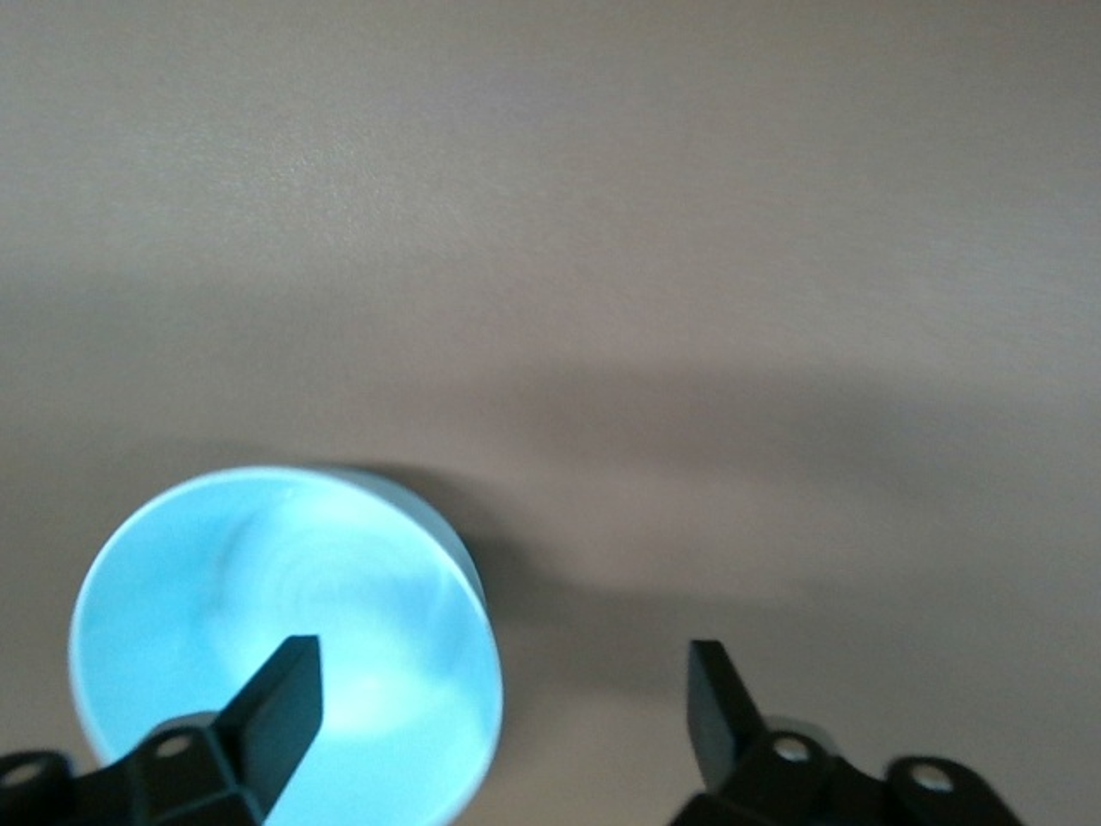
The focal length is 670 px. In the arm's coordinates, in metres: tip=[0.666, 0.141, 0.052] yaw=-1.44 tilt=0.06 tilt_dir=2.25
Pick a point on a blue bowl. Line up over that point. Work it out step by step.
Blue bowl: pixel (246, 558)
Spot straight below the gripper: (527, 577)
Offset right in the image ≈ -0.090 m
Offset up in the image ≈ 0.008 m
Image right, in the arm's axes = (cos(yaw), sin(yaw)) = (cos(-1.44), sin(-1.44)) = (0.130, -0.991)
Image up, in the arm's axes = (-sin(yaw), cos(yaw)) = (0.991, 0.130)
Move = offset right × image right + offset up × image up = -0.090 × (0.130, -0.991) + 0.008 × (0.991, 0.130) = (-0.004, 0.090) m
New position = tip + move = (0.666, 0.141) + (-0.004, 0.090) = (0.662, 0.231) m
Distance to move = √((-0.004)² + 0.090²) = 0.090 m
Lined up to begin with (within 0.02 m)? 0.090 ≥ 0.02, so no
